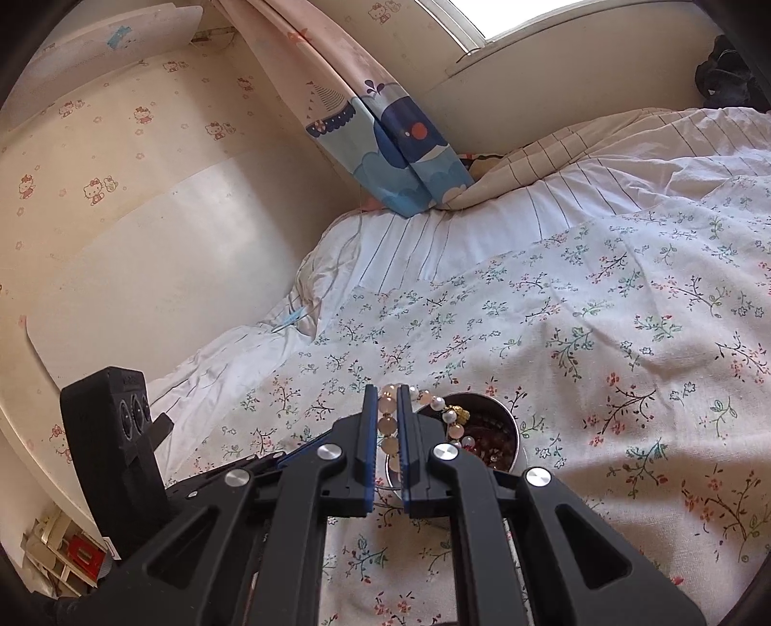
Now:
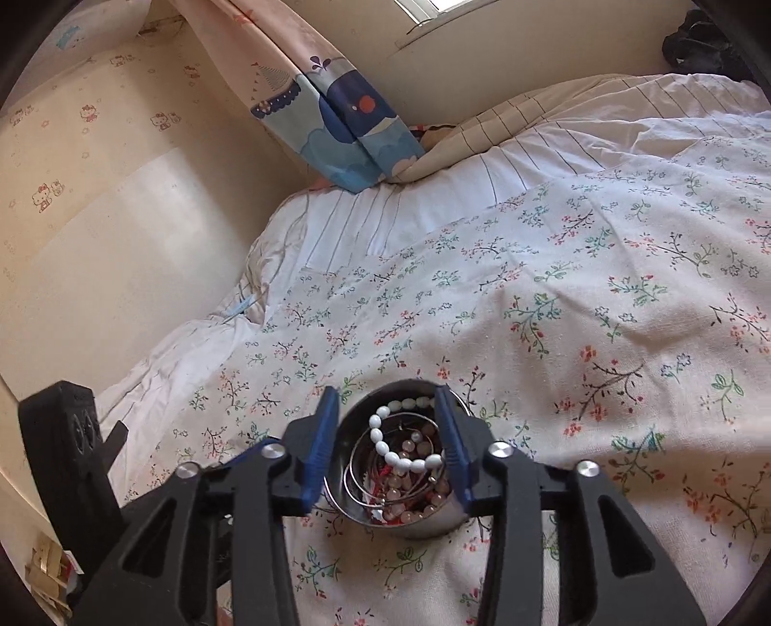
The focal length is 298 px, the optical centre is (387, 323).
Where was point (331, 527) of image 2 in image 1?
[382, 519]
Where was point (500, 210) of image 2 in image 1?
[545, 246]
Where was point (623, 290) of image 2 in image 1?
[646, 327]
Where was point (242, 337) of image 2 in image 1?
[294, 347]
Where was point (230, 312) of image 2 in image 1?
[280, 322]
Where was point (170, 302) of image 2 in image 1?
[220, 306]
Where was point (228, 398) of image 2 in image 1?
[280, 402]
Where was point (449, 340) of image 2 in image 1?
[498, 362]
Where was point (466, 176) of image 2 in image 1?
[513, 209]
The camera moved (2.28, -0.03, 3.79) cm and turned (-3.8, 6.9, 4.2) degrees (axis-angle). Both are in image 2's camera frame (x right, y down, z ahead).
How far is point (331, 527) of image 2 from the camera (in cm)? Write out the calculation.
Match in image 1: (382, 519)
Lens distortion: too large to triangulate
Depth: about 17.3 cm
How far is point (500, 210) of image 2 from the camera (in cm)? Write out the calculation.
Match in image 1: (545, 246)
Lens distortion: too large to triangulate
Depth: about 38.5 cm
